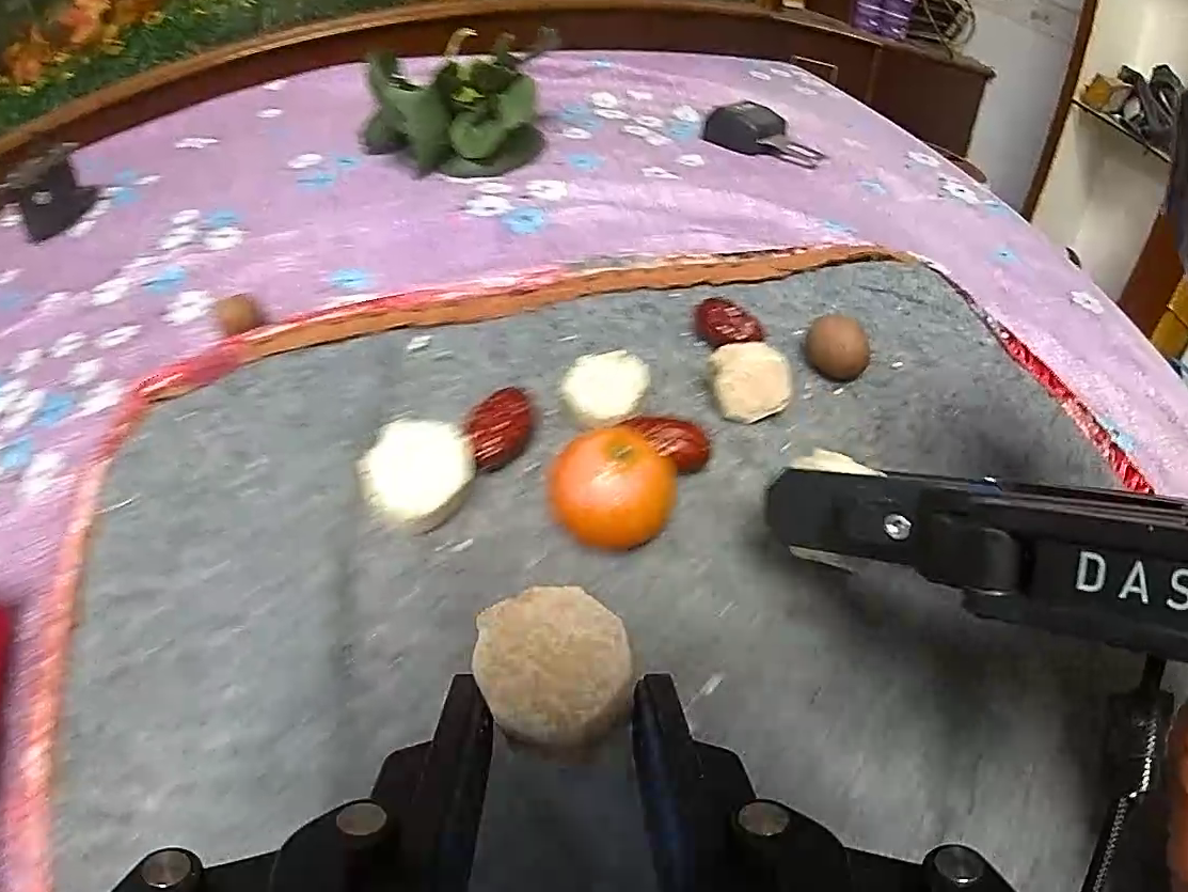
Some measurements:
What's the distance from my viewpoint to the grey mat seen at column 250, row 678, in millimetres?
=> 156
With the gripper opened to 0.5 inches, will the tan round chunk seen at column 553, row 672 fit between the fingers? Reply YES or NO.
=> NO
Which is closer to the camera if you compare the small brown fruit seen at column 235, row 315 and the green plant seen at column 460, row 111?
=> small brown fruit
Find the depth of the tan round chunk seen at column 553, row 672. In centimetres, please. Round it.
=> 10
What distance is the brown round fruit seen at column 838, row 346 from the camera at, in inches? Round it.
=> 9
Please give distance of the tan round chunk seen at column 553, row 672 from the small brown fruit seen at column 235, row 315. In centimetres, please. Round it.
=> 22
